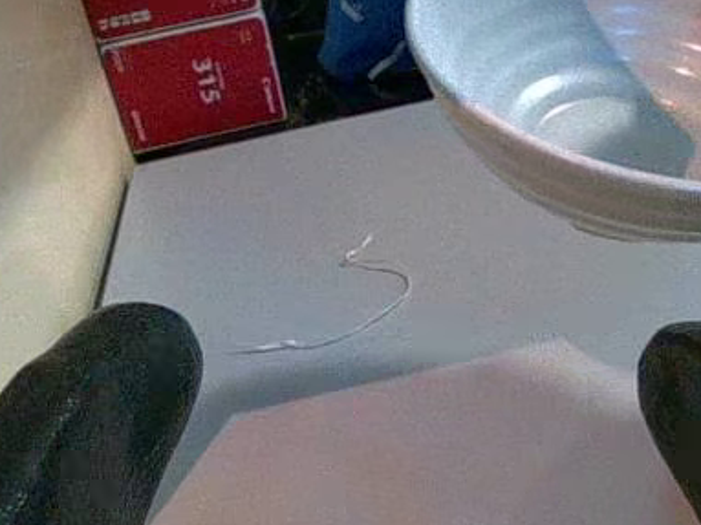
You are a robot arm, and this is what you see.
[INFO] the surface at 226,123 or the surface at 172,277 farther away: The surface at 226,123
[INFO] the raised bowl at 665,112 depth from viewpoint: 285 millimetres
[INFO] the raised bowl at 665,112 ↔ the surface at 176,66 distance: 519 millimetres
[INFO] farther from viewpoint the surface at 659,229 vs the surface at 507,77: The surface at 507,77
